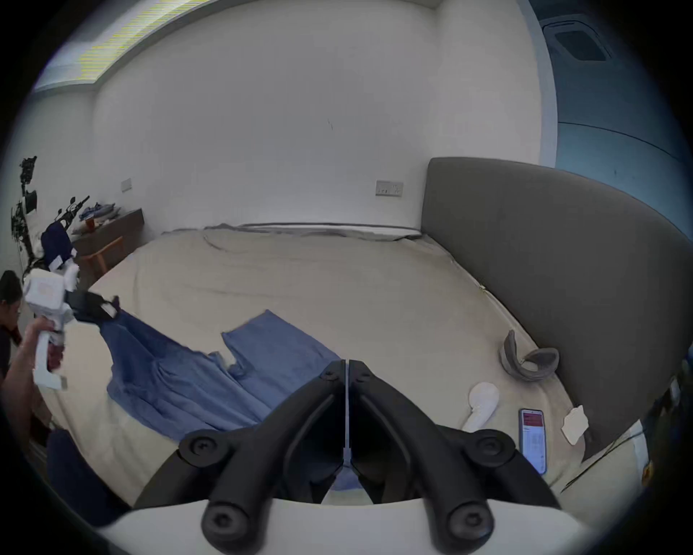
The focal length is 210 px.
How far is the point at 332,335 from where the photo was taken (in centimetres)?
49.5

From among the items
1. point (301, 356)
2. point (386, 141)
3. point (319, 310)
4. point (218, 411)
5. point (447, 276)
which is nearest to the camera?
point (218, 411)

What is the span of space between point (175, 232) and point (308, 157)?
3.650 feet

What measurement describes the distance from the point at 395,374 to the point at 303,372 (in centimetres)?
19.4

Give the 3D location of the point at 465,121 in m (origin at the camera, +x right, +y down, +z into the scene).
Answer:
(0.687, -0.903, 0.828)

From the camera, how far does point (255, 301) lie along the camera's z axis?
0.589m

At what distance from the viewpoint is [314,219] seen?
4.149 ft

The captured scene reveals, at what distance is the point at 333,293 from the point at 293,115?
1046mm

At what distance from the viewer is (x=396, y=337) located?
0.497 m

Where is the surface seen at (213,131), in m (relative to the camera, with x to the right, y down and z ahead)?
(-0.816, -0.901, 0.875)

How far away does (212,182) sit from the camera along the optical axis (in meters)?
1.047

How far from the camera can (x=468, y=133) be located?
0.859m

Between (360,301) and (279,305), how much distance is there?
0.796 feet

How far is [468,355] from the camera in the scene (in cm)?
43.1

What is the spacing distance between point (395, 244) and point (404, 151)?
1.973 ft

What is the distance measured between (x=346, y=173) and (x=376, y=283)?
77.3 centimetres

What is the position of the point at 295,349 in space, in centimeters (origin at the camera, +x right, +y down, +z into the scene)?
(-11.6, 16.3, 44.3)

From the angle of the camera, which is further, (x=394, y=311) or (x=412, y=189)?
(x=412, y=189)

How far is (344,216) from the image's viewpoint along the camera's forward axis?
4.171 feet

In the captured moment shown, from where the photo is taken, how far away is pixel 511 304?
1.766 feet

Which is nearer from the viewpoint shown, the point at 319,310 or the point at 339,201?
the point at 319,310

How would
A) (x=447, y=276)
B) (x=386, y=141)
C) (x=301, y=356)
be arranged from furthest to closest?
(x=386, y=141), (x=447, y=276), (x=301, y=356)

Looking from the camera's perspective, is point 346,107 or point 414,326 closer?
point 414,326
